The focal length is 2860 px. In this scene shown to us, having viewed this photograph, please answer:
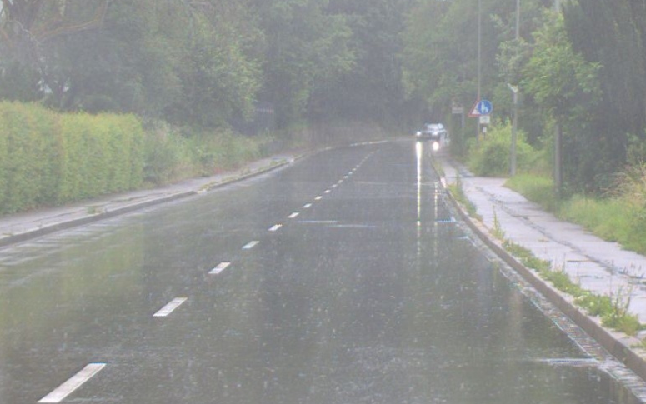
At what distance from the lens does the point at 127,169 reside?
244 ft

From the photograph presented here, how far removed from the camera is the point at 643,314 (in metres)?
22.8

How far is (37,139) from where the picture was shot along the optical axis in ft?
190

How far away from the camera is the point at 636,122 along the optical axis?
5862 centimetres

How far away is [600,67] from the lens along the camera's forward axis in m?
58.6

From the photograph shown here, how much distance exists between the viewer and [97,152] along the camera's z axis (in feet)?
224

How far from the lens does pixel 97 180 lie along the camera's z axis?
6829cm

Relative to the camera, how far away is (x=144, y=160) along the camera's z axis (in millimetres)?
79187

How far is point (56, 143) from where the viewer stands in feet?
198
